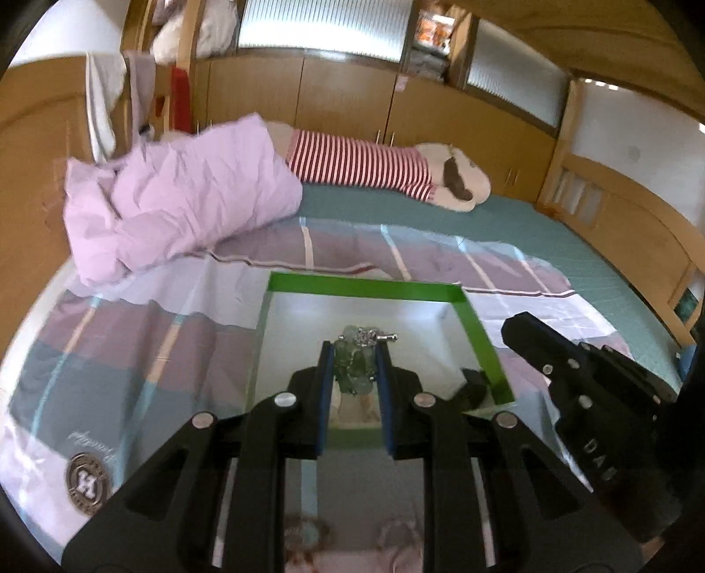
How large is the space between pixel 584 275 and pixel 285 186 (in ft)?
3.31

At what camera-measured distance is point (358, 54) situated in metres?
0.84

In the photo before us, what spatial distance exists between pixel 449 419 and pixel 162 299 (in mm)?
431

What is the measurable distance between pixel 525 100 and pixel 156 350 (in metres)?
1.73

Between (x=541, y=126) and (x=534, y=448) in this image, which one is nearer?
(x=534, y=448)

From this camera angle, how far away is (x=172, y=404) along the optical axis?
0.23 m

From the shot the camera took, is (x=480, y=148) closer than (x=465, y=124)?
No

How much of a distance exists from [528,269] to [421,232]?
1.049ft

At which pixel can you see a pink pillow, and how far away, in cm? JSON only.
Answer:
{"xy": [176, 207], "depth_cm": 40.9}

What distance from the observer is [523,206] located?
1.21m

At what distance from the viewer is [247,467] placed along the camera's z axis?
0.05 m

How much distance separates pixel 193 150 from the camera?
472 millimetres

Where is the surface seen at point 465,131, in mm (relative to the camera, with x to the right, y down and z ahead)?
(526, -697, 1052)

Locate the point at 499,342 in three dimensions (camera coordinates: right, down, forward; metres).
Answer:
(0.246, 0.104, 0.399)

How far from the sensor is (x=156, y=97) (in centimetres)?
53.8

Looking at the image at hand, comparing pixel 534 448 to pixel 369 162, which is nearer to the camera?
pixel 534 448

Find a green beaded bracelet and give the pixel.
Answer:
(353, 366)

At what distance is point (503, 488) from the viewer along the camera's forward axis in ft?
0.15

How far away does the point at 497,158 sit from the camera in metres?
1.15
